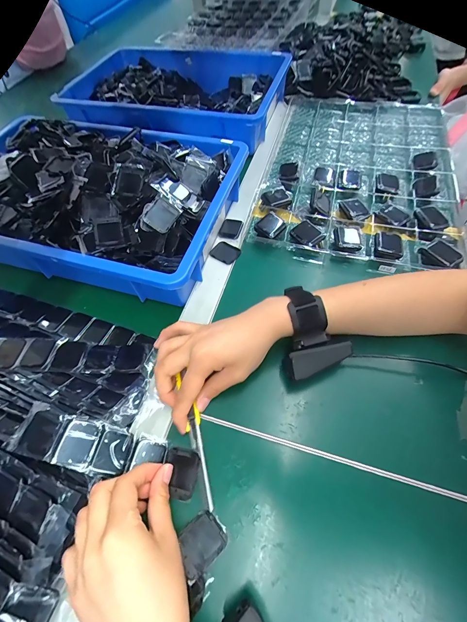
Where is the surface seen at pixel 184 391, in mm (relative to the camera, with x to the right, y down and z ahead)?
(-47, 78, 276)

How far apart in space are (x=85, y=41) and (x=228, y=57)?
67.3cm

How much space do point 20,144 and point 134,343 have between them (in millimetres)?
374

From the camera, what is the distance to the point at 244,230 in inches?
16.71

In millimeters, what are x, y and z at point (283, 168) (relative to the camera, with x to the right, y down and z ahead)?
(90, -259, 516)

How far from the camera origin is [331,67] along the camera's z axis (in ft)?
2.109

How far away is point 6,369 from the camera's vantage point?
0.314 meters

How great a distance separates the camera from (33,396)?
29.8cm

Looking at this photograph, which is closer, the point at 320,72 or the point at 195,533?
the point at 195,533

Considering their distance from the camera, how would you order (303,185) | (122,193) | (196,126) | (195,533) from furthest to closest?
(196,126) → (303,185) → (122,193) → (195,533)

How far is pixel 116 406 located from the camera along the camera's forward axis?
0.952 feet

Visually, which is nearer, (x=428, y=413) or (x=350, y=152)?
(x=428, y=413)

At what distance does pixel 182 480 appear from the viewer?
268mm

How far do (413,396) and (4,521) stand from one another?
39.1 cm

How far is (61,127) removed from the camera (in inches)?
18.83

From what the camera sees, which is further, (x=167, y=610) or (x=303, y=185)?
(x=303, y=185)

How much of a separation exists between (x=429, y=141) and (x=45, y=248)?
68.3 centimetres

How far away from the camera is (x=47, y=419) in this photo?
0.883 feet

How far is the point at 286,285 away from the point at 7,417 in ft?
1.229

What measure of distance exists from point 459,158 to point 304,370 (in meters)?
0.792

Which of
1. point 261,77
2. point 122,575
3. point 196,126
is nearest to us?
point 122,575

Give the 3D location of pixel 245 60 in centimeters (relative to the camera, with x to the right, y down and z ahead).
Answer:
(3.0, -59.8, 68.2)

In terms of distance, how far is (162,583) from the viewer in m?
0.195
